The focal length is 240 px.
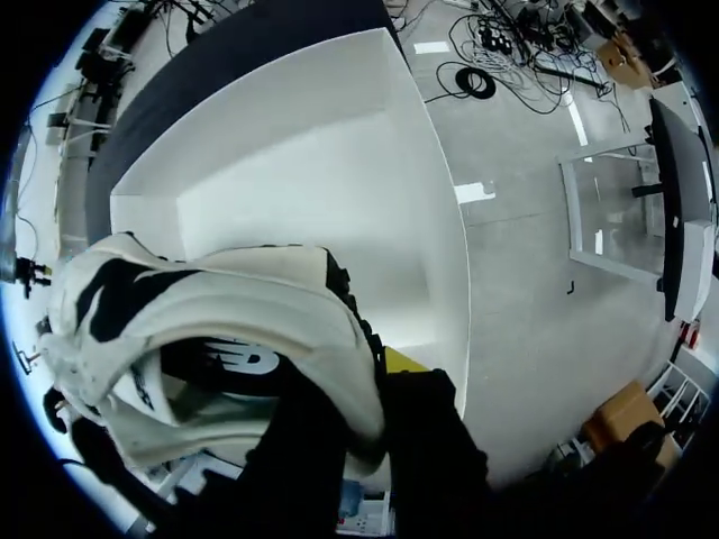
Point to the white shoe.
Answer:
[215,326]

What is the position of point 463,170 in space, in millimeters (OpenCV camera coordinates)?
(122, -116, 260)

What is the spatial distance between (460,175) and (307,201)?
0.191 meters

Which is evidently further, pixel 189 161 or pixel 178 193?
pixel 178 193

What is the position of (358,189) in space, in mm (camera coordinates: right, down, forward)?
(-7, -86, 265)

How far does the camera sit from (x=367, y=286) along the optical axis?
286mm

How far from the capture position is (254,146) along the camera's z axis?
0.257 meters

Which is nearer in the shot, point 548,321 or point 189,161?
point 189,161

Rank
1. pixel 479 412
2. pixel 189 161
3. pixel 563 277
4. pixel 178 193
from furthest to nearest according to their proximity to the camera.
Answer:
1. pixel 479 412
2. pixel 178 193
3. pixel 563 277
4. pixel 189 161

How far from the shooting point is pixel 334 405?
6.8 centimetres

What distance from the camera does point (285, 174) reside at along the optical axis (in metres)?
0.272

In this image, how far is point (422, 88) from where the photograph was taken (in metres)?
0.239

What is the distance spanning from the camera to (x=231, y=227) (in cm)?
29.6

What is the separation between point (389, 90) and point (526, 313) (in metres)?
0.345

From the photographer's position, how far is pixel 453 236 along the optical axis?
135 mm

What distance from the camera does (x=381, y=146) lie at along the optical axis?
9.87 inches

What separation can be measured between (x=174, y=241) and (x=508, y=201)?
501 mm

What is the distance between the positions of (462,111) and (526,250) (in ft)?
0.673
